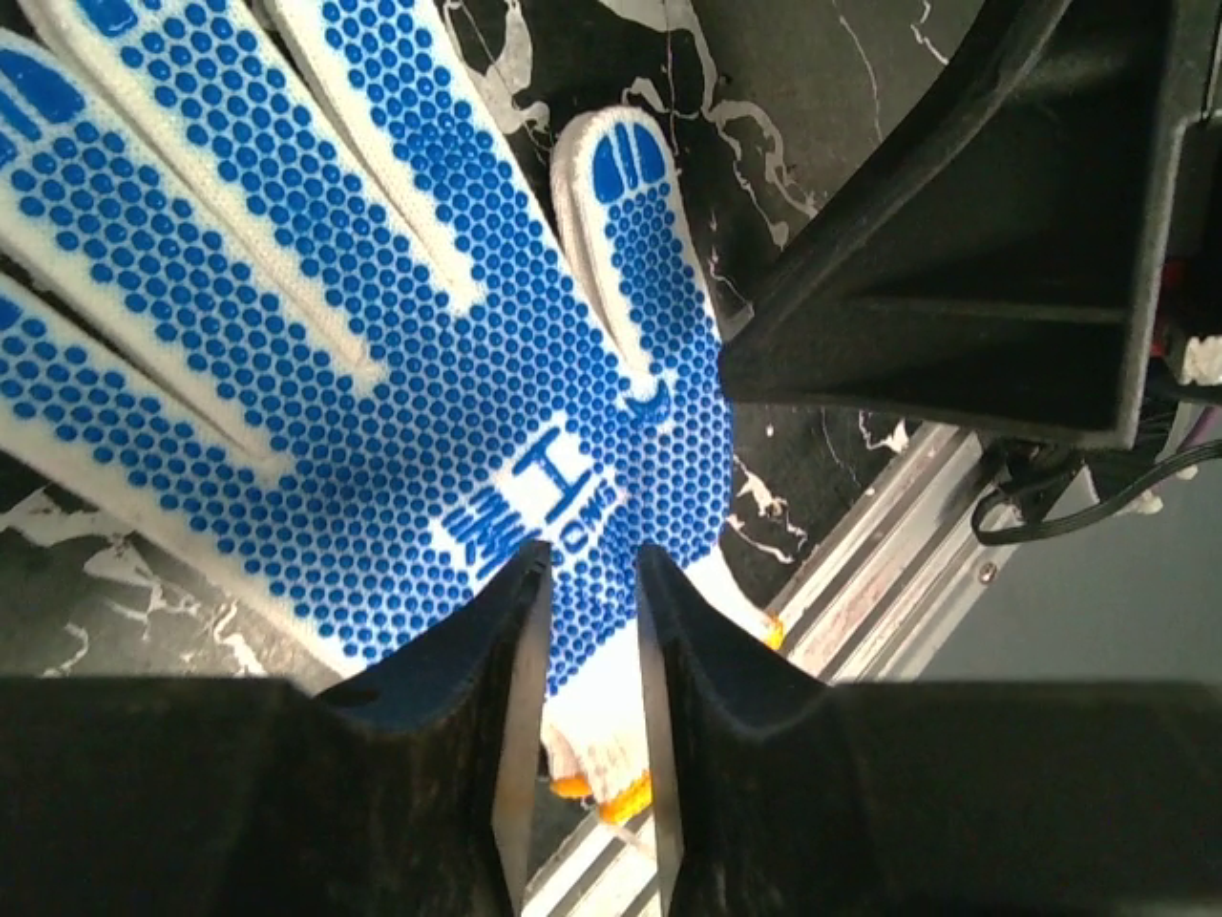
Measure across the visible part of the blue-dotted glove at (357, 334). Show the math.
Actual size: about 11.4 cm
Edges: (229, 589), (477, 97)
Apparent size = sqrt((477 - 229)^2 + (589 - 97)^2) = 551 px
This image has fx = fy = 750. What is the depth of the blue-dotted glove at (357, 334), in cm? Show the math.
Depth = focal length * actual size / apparent size = 750 * 11.4 / 551 = 15.5 cm
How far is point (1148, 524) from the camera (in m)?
0.399
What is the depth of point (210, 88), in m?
0.132
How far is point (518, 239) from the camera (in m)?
0.166
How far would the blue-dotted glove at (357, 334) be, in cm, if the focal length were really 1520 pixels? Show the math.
Depth = focal length * actual size / apparent size = 1520 * 11.4 / 551 = 31.4 cm
